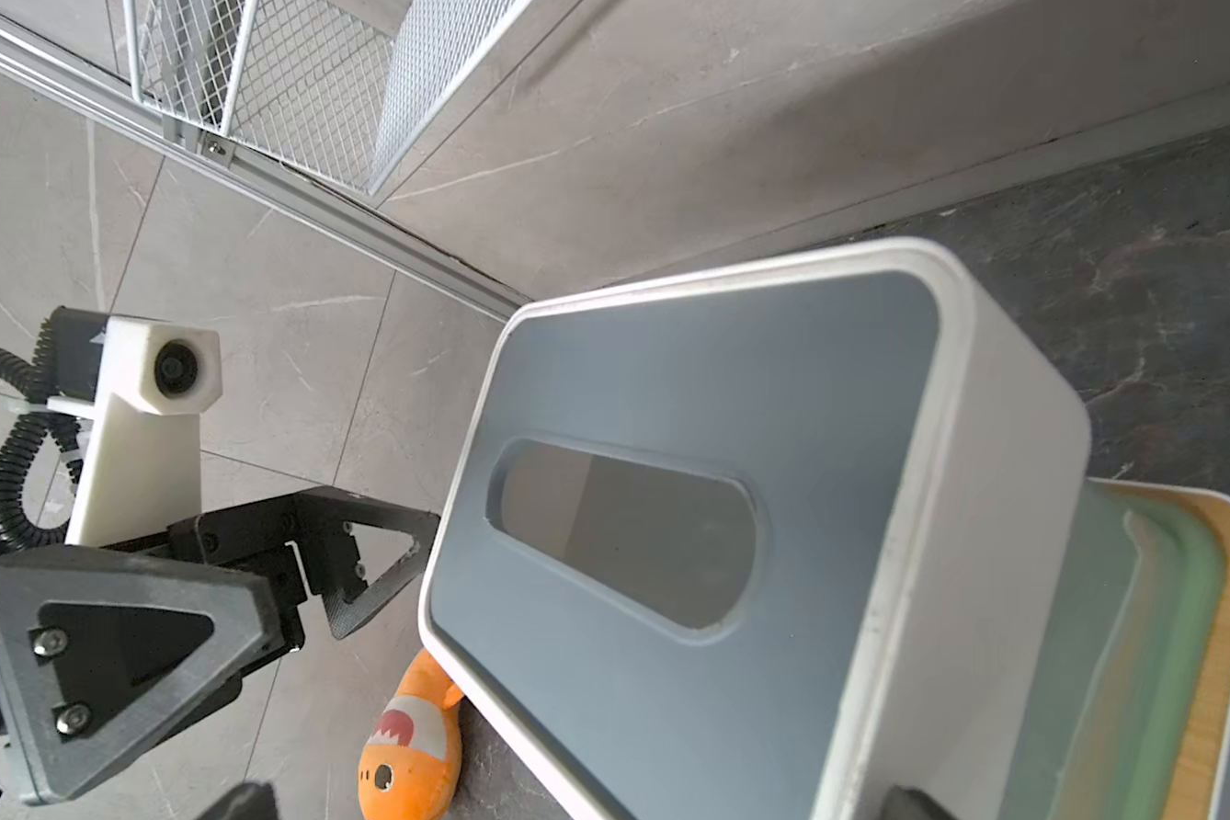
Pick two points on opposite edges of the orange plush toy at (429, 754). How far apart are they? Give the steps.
True size ≈ 9.6 cm
Endpoints: (376, 725), (459, 771)
Apparent size = √((459 − 376)² + (771 − 725)²) = 95 px
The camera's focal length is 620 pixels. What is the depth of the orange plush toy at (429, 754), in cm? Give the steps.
Depth = focal length × true size / apparent size = 620 × 9.6 / 95 = 62.7 cm
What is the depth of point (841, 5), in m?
0.315
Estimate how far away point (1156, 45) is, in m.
0.286
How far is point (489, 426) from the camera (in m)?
0.232
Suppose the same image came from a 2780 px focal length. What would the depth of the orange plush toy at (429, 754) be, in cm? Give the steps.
Depth = focal length × true size / apparent size = 2780 × 9.6 / 95 = 280.9 cm
